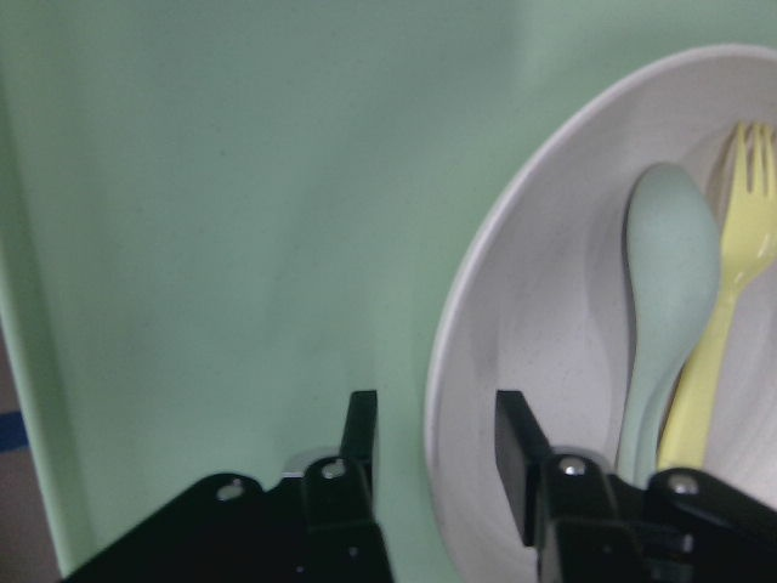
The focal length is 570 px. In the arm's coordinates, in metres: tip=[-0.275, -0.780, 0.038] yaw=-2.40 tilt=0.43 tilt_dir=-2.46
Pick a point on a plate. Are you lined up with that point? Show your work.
Plate: pixel (538, 321)
Going straight down, the gripper lands at: (439, 427)
Offset right in the image ≈ 0.052 m
Offset up in the image ≈ 0.017 m
Image right, in the arm's axes = (cos(yaw), sin(yaw)) = (cos(-2.40), sin(-2.40)) = (-0.737, -0.675)
Image up, in the arm's axes = (-sin(yaw), cos(yaw)) = (0.675, -0.737)
Move = offset right × image right + offset up × image up = 0.052 × (-0.737, -0.675) + 0.017 × (0.675, -0.737) = (-0.027, -0.048) m
New position = tip + move = (-0.275, -0.780) + (-0.027, -0.048) = (-0.302, -0.828) m
Length of the move = √((-0.027)² + (-0.048)²) = 0.055 m
Lined up (within 0.02 m)? 0.055 ≥ 0.02, so no
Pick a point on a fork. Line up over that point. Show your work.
Fork: pixel (748, 242)
Going straight down, the gripper lands at: (439, 427)
Offset right in the image ≈ 0.116 m
Offset up in the image ≈ 0.045 m
Image right, in the arm's axes = (cos(yaw), sin(yaw)) = (cos(-2.40), sin(-2.40)) = (-0.737, -0.675)
Image up, in the arm's axes = (-sin(yaw), cos(yaw)) = (0.675, -0.737)
Move = offset right × image right + offset up × image up = 0.116 × (-0.737, -0.675) + 0.045 × (0.675, -0.737) = (-0.055, -0.111) m
New position = tip + move = (-0.275, -0.780) + (-0.055, -0.111) = (-0.330, -0.891) m
Length of the move = √((-0.055)² + (-0.111)²) = 0.124 m
Already lined up (within 0.02 m)? 0.124 ≥ 0.02, so no
